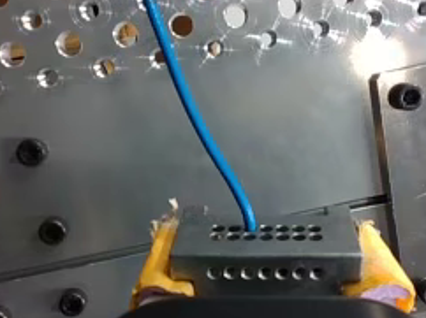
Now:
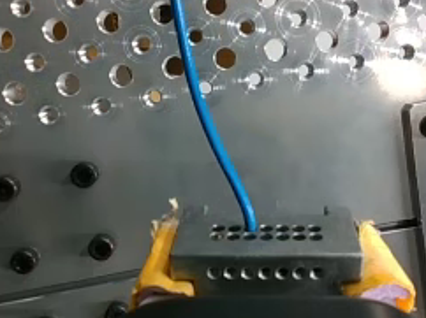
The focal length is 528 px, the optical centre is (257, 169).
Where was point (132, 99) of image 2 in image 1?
[82, 70]
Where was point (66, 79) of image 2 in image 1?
[9, 49]
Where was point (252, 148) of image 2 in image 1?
[213, 122]
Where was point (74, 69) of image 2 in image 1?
[18, 38]
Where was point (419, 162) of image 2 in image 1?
[388, 135]
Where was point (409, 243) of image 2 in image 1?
[379, 220]
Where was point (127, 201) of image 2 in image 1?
[80, 180]
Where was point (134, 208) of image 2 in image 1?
[88, 187]
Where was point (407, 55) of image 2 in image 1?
[374, 21]
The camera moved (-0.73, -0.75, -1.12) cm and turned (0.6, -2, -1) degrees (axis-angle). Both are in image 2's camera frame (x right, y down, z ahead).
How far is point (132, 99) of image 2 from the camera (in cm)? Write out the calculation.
Match in image 1: (82, 70)
Lens distortion: small
Without the rotation = (82, 70) rotated by (-0.6, 2, 1) degrees = (104, 74)
Disparity in x = 104 - 132 = -28 px
Pixels from centre = 104 - 257 = -153 px
Depth = (focal length · move right - pixels from centre · move ahead) / disparity = (528 · (-0.73) - (-153) · (-1.12)) / (-28) = (-385.44 - 171.36) / (-28) = -556.8 / (-28) = 19.9 cm
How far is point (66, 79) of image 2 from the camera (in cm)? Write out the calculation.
Match in image 1: (9, 49)
Lens distortion: small
Without the rotation = (9, 49) rotated by (-0.6, 2, 1) degrees = (34, 53)
Disparity in x = 34 - 66 = -32 px
Pixels from centre = 34 - 257 = -223 px
Depth = (focal length · move right - pixels from centre · move ahead) / disparity = (528 · (-0.73) - (-223) · (-1.12)) / (-32) = (-385.44 - 249.76) / (-32) = -635.2 / (-32) = 19.9 cm
